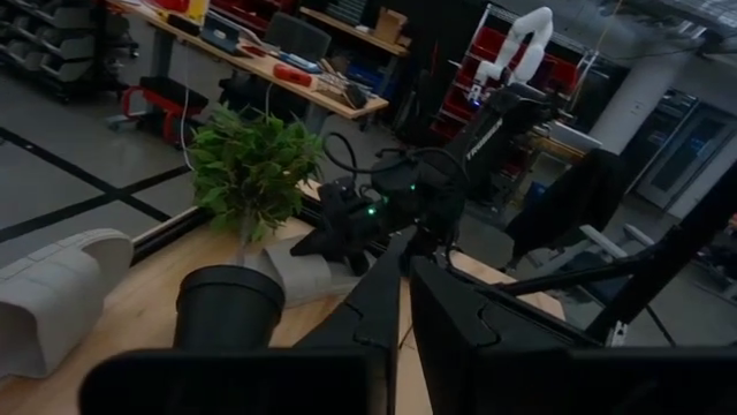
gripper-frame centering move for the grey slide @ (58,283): left: 11.5 inches, down: 4.6 inches
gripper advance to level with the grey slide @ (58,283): 7.5 inches
